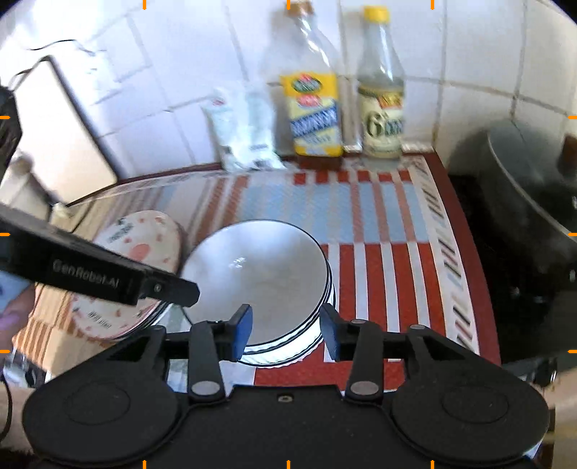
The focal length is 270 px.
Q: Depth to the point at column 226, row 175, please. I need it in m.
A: 0.45 m
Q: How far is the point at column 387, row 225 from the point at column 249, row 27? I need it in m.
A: 0.34 m
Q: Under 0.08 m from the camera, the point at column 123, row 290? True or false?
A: false
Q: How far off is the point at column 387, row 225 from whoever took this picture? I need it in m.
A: 0.33 m
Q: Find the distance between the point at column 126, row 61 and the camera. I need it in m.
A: 0.31 m
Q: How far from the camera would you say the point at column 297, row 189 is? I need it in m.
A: 0.39 m
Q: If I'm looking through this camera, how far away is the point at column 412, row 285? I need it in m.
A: 0.27 m
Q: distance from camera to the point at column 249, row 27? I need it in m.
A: 0.28 m
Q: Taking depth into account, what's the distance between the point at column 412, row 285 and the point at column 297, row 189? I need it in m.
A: 0.21 m
